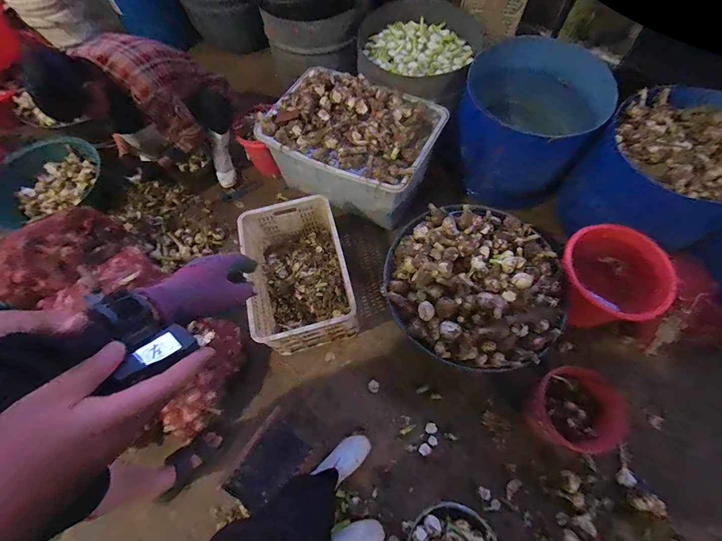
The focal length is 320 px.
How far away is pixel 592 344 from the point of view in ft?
4.772

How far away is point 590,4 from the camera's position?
177.7cm

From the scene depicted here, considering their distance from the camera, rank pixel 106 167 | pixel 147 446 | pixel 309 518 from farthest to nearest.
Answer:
pixel 106 167
pixel 147 446
pixel 309 518

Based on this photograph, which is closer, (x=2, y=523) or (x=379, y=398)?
(x=2, y=523)

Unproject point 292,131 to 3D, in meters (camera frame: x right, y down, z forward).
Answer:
(-0.280, -0.567, 1.322)

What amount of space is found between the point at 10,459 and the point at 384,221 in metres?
1.347

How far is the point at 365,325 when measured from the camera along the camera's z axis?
1.423m

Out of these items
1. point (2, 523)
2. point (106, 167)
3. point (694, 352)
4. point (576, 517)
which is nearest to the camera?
point (2, 523)

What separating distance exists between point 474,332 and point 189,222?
1465 mm

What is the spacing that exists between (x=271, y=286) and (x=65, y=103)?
971mm

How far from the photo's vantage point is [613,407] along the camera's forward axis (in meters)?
1.067

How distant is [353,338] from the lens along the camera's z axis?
1410 mm

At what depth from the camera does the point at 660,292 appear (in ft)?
3.618

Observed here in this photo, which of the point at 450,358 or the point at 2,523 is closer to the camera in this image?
the point at 2,523

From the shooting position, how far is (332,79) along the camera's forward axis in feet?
4.579

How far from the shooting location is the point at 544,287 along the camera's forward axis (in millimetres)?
1153

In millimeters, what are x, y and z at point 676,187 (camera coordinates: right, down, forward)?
(1112, -293, 1144)

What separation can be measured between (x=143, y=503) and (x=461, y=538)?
42.11 inches

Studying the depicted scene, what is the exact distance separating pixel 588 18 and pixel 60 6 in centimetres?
300.7

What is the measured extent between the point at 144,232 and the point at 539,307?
1.806 meters

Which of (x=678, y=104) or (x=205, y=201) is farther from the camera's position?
(x=205, y=201)

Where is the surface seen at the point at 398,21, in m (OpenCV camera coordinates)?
(0.188, -1.270, 1.649)

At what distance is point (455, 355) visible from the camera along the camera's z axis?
3.523 ft
